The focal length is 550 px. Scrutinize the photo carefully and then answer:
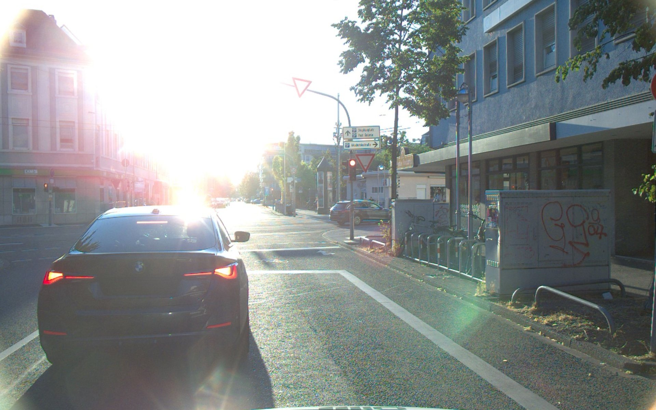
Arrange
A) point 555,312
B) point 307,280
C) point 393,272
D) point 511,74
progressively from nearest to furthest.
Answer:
point 555,312 < point 307,280 < point 393,272 < point 511,74

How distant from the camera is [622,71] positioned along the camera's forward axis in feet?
24.2

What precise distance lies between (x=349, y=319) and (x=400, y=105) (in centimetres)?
973

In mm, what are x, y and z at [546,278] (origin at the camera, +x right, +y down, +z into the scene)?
(3450, 1192, 8937)

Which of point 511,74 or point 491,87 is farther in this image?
point 491,87

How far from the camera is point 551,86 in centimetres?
1612

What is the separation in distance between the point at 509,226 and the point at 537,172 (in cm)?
894

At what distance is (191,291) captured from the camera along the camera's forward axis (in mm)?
4601

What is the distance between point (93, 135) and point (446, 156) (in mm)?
30242

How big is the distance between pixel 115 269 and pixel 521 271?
6.50 metres

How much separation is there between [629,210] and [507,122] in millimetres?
6105

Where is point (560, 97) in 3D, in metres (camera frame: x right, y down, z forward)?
(6.46, -2.83, 15.68)

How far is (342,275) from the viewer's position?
38.8 ft

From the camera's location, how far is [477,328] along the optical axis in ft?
22.7

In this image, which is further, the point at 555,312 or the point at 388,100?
the point at 388,100

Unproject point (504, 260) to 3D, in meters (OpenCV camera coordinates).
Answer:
(2.73, 0.89, 8.82)

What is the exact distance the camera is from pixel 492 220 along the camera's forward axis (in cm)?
909

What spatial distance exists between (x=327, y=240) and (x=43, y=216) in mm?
25907

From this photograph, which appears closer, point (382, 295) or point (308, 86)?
point (382, 295)

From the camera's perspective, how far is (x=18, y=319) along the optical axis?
24.5 ft

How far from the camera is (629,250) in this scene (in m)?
13.5

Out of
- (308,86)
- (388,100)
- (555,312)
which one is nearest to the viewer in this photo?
(555,312)

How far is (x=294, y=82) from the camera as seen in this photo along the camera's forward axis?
21.5m
